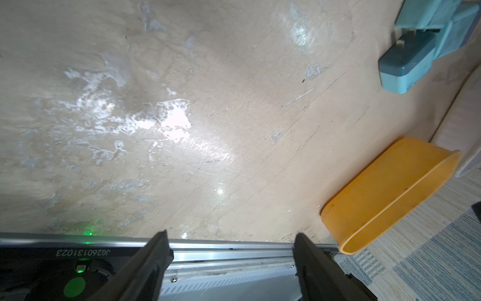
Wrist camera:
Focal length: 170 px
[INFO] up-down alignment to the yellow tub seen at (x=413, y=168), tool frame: Down by 0.06 metres
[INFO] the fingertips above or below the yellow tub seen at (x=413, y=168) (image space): Below
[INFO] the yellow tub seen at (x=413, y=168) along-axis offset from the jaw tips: 0.17 metres
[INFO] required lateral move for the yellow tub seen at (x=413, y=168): Right
